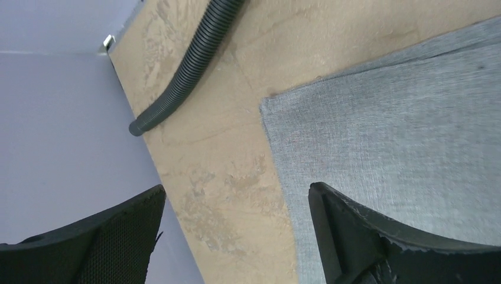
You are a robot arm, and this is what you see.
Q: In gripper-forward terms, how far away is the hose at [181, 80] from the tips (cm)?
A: 14.0
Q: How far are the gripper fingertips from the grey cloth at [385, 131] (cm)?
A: 11.3
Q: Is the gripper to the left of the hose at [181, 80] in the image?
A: No.
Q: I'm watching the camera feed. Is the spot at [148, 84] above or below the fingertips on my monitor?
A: Above.
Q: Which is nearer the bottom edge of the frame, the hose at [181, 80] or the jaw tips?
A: The jaw tips.
